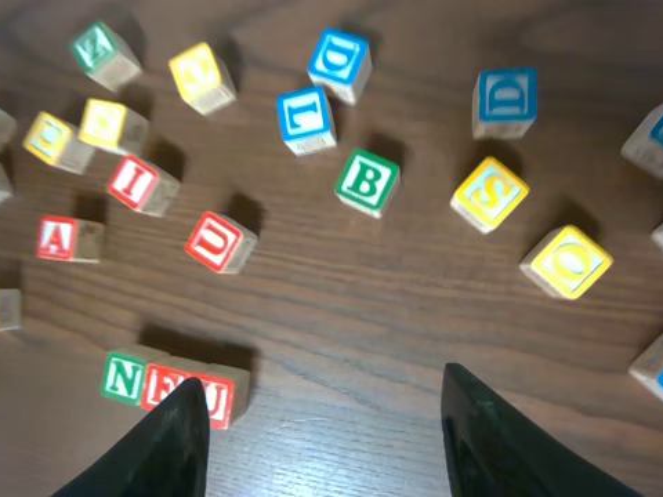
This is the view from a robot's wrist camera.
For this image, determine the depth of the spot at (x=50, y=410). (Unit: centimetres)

32

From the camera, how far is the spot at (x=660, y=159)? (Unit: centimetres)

25

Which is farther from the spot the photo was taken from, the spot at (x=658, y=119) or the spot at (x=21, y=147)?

spot at (x=21, y=147)

